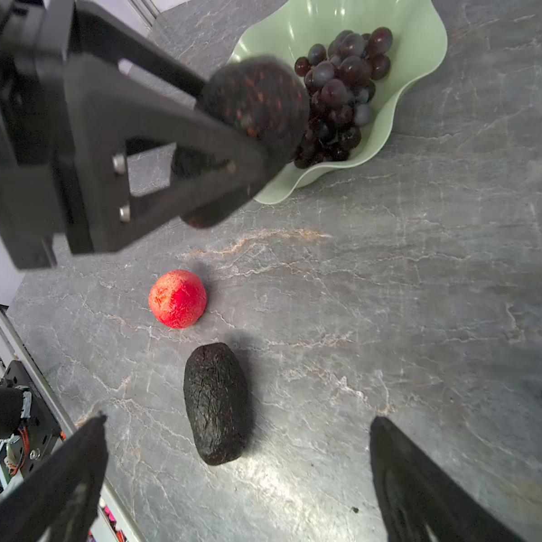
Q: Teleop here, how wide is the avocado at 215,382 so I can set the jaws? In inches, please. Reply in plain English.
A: The width across the avocado at 215,382 works out to 2.0 inches.
